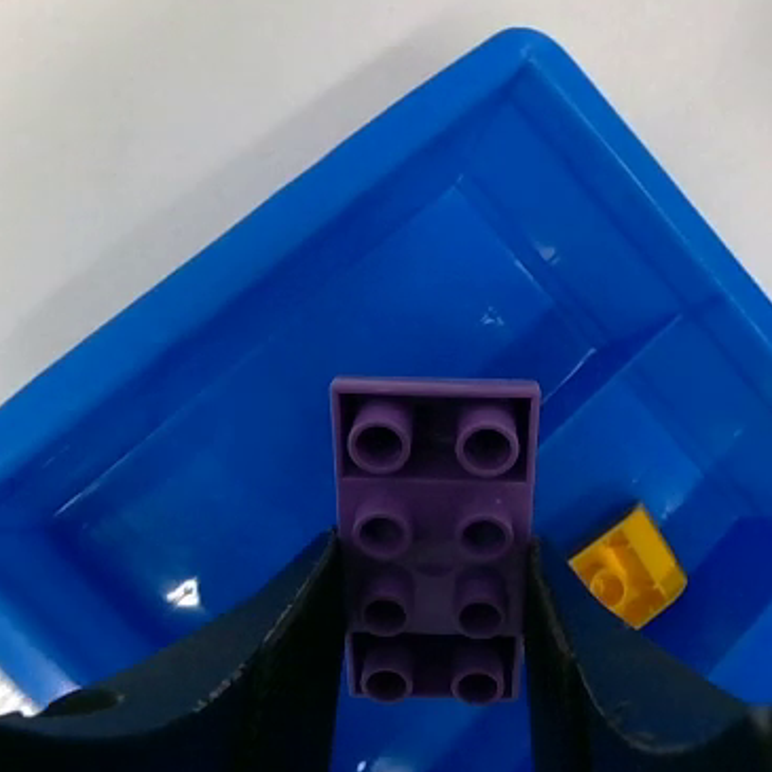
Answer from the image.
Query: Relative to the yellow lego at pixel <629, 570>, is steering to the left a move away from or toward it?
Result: away from
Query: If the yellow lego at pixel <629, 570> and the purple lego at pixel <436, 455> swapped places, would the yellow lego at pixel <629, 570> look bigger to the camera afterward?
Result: yes
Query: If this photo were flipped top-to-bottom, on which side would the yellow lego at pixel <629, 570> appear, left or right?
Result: right
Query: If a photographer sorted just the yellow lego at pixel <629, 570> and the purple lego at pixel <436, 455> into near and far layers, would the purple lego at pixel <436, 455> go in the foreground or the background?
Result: the foreground
